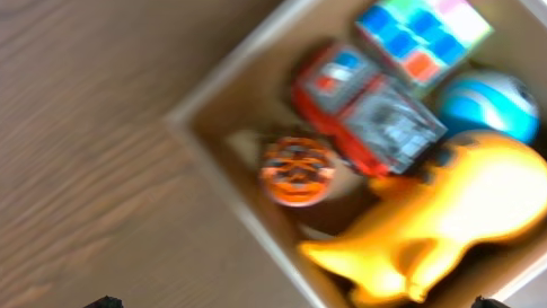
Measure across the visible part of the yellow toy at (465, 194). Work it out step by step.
True span ≈ 13.1 cm
Edge pixels: (344, 276), (532, 150)
Span in the image = √((532 − 344)² + (276 − 150)²) = 226 px
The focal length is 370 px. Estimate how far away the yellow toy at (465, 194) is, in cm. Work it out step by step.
Distance = focal length × true span / span in the image = 370 × 13.1 / 226 = 21.4 cm
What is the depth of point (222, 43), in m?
0.308
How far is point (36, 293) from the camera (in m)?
0.331
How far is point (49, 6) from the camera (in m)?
0.332
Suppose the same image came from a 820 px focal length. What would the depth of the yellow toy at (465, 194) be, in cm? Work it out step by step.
Distance = focal length × true span / span in the image = 820 × 13.1 / 226 = 47.5 cm
